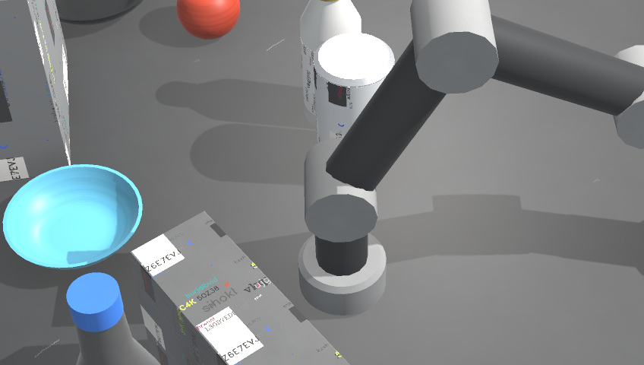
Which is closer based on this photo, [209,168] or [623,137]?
[623,137]

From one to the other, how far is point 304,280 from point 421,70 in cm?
23.8

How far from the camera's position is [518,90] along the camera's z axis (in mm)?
1147

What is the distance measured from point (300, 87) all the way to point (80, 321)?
1.655 feet

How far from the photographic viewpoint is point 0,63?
0.99m

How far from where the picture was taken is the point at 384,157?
0.86 m

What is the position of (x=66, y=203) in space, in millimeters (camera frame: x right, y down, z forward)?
(-219, 18, 1058)

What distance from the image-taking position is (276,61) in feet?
3.89

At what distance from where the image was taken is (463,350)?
0.95 meters

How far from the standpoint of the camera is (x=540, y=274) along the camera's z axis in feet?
3.27

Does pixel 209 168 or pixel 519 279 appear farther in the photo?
pixel 209 168

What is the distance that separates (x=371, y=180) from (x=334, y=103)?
139 millimetres

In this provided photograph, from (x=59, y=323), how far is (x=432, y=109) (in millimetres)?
355

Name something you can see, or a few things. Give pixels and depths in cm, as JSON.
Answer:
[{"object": "bowl", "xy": [72, 216], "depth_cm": 104.9}]

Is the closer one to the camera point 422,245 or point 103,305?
point 103,305

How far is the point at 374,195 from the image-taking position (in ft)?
2.96

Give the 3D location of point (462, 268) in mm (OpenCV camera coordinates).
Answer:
(115, 70, 1003)

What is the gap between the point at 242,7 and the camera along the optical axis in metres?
1.24
